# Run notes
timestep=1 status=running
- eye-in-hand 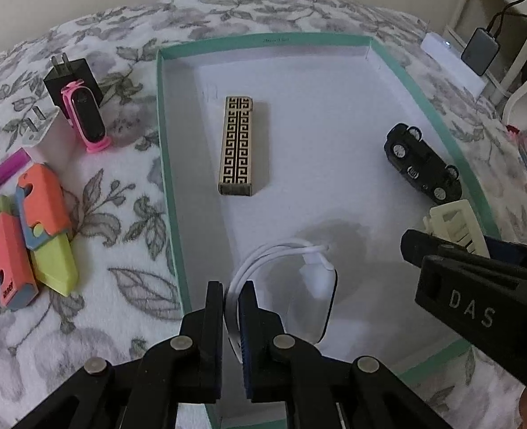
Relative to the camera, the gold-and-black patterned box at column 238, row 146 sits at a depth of 18.0 cm.
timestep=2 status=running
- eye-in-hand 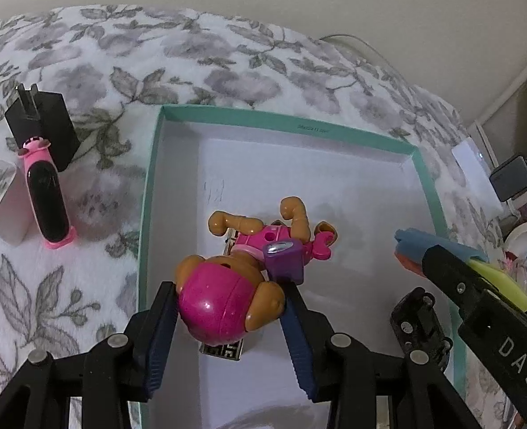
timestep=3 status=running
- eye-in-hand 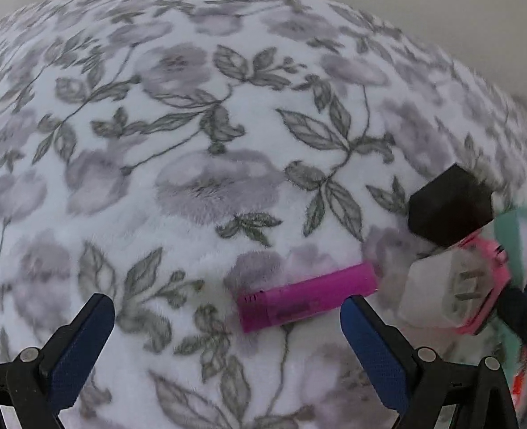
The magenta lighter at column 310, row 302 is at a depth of 14.2 cm.
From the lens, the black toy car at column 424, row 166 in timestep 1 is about 17.9 cm away.
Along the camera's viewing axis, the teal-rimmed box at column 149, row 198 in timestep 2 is 14.2 cm out.
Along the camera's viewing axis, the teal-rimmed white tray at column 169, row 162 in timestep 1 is 17.5 cm out.
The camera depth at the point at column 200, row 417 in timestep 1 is 12.5 cm.
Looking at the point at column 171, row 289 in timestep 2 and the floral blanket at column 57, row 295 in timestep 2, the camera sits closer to the point at column 171, row 289 in timestep 2.
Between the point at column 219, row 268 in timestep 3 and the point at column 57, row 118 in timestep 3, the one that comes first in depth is the point at column 219, row 268 in timestep 3.
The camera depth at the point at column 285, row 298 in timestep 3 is 14.0 cm.
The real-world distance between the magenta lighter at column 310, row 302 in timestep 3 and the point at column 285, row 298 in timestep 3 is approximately 1.4 cm.
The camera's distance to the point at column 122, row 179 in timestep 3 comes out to 16.2 cm.
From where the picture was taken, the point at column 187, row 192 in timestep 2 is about 17.5 cm away.
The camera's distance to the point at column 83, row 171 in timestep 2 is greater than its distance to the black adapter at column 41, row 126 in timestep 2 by 4.2 cm.
